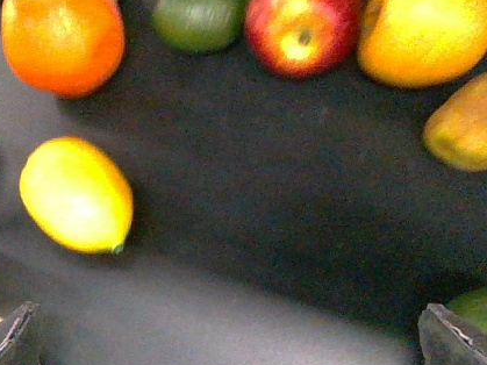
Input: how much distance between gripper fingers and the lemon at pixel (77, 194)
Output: 204 mm
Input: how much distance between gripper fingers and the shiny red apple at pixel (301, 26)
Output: 269 mm
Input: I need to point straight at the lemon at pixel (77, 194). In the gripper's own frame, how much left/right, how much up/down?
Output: left 78 mm, down 61 mm
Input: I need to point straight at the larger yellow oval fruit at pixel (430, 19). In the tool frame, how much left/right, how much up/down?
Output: right 140 mm, up 34 mm
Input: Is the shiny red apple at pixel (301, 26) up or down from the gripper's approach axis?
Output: up
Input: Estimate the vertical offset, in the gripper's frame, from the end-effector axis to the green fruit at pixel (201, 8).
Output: up 31 mm
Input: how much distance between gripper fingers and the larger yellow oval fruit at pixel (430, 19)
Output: 273 mm
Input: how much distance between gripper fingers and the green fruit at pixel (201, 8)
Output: 311 mm
